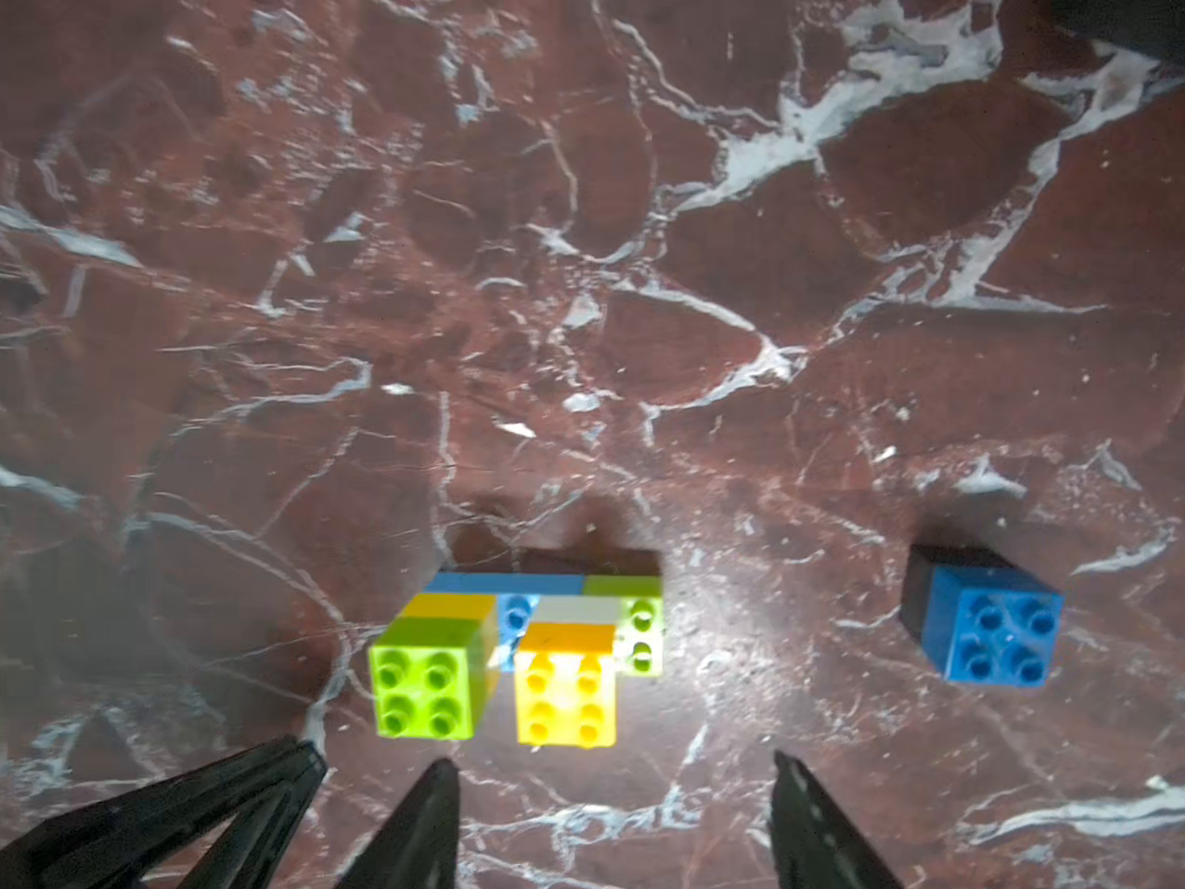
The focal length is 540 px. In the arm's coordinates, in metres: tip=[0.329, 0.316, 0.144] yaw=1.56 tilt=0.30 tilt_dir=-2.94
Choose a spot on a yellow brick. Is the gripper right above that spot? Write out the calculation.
Yellow brick: pixel (564, 666)
Spot straight below the gripper: (638, 549)
Gap right in the picture ≈ -0.021 m
Gap up in the picture ≈ -0.019 m
Picture right, in the arm's axes = (cos(yaw), sin(yaw)) = (cos(1.56), sin(1.56)) = (0.011, 1.000)
Picture up, in the arm's axes = (-sin(yaw), cos(yaw)) = (-1.000, 0.011)
Move = gap right × picture right + gap up × picture up = -0.021 × (0.011, 1.000) + (-0.019) × (-1.000, 0.011) = (0.019, -0.021) m
Target = tip + move = (0.329, 0.316) + (0.019, -0.021) = (0.348, 0.295) m
Distance to move = √(0.019² + (-0.021)²) = 0.028 m
Lined up (within 0.02 m)? 0.028 ≥ 0.02, so no
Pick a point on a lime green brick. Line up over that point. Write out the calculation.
Lime green brick: pixel (430, 673)
Spot straight below the gripper: (638, 549)
Gap right in the picture ≈ -0.065 m
Gap up in the picture ≈ -0.023 m
Picture right, in the arm's axes = (cos(yaw), sin(yaw)) = (cos(1.56), sin(1.56)) = (0.011, 1.000)
Picture up, in the arm's axes = (-sin(yaw), cos(yaw)) = (-1.000, 0.011)
Move = gap right × picture right + gap up × picture up = -0.065 × (0.011, 1.000) + (-0.023) × (-1.000, 0.011) = (0.022, -0.065) m
Target = tip + move = (0.329, 0.316) + (0.022, -0.065) = (0.351, 0.251) m
Distance to move = √(0.022² + (-0.065)²) = 0.069 m
Lined up already (within 0.02 m)? 0.069 ≥ 0.02, so no
